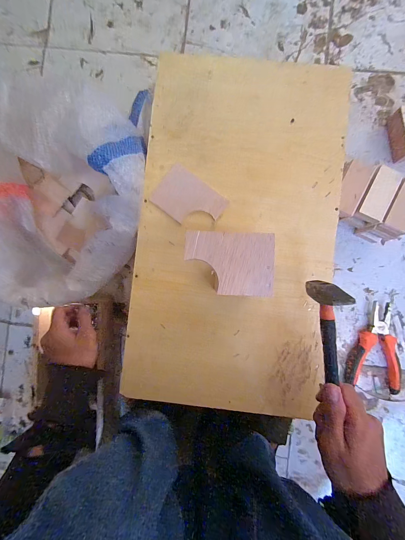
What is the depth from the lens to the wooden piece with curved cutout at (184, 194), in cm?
36.7
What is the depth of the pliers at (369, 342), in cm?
47.0
